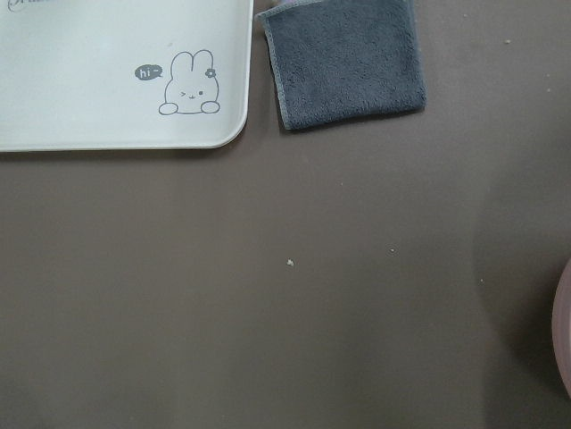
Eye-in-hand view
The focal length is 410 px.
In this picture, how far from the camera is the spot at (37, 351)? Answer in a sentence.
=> I'd estimate 0.375 m.
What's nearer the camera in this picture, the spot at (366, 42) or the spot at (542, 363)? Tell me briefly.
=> The spot at (542, 363).
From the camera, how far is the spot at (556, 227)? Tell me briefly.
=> Maybe 0.313 m.
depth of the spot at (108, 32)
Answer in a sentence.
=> The spot at (108, 32) sits about 0.412 m away.
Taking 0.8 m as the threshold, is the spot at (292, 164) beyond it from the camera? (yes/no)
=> No.
